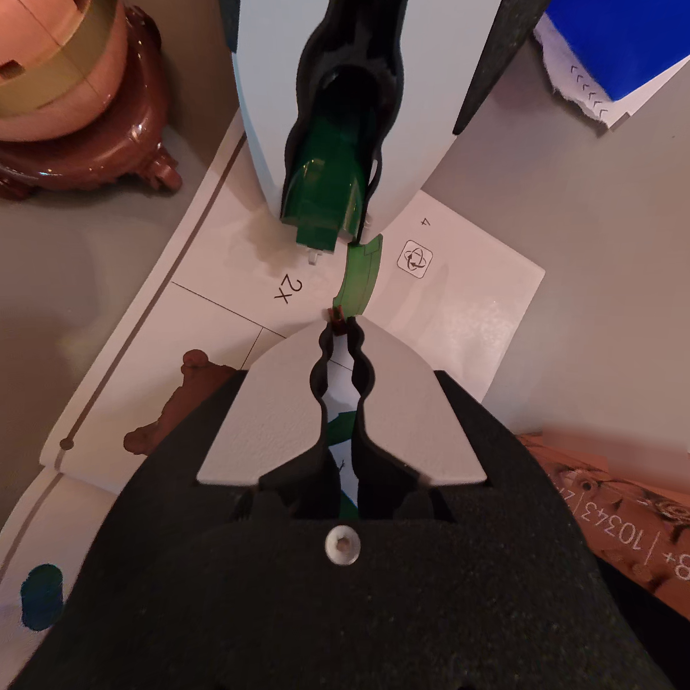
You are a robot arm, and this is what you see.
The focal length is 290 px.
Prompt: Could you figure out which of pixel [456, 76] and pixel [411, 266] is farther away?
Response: pixel [411, 266]

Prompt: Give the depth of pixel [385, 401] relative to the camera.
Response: approximately 83 mm

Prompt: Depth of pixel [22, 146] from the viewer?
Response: approximately 102 mm

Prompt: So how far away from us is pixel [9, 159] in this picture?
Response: approximately 104 mm

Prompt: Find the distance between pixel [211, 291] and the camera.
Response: approximately 137 mm

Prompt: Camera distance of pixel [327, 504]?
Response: approximately 143 mm

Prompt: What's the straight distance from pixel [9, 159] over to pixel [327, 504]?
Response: approximately 187 mm

